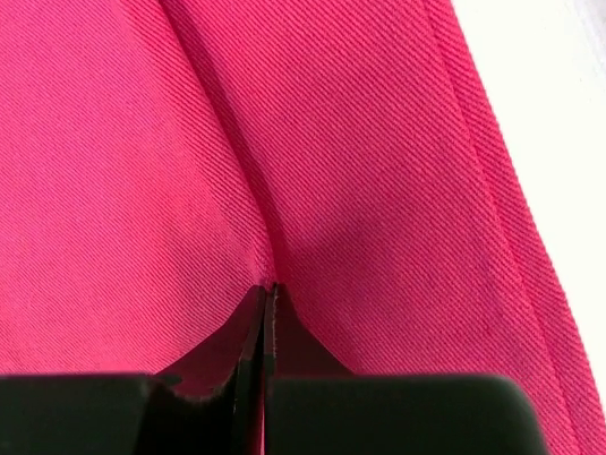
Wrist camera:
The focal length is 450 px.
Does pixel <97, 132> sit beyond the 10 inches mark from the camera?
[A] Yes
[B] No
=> [B] No
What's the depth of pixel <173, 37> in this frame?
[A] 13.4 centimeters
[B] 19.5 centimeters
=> [A] 13.4 centimeters
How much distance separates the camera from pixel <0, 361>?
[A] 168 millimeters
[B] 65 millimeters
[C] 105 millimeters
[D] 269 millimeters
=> [A] 168 millimeters
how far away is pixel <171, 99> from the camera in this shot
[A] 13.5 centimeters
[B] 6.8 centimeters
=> [A] 13.5 centimeters
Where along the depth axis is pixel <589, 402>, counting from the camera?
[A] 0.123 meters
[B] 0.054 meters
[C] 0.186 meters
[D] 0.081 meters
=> [A] 0.123 meters
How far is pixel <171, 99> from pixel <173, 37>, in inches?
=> 0.7 inches
